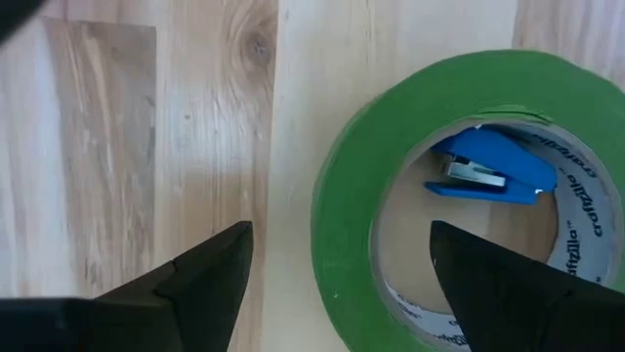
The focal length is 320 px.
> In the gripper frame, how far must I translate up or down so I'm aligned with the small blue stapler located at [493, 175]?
2.1cm up
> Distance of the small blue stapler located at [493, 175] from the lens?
10.4cm
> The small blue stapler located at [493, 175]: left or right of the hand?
Right
